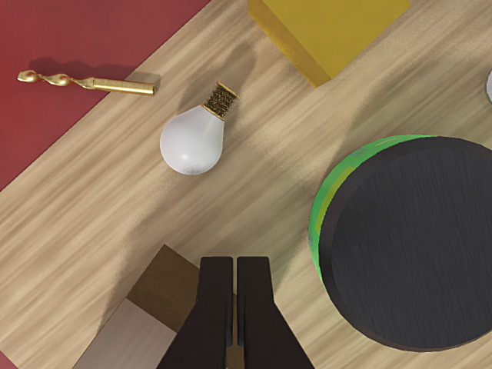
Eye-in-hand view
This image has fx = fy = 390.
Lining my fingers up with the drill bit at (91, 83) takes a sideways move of 0.060 metres to the left.
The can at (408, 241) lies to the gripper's right.
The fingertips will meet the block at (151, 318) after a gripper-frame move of 0.027 metres to the left, 0.020 metres down and 0.001 metres back.
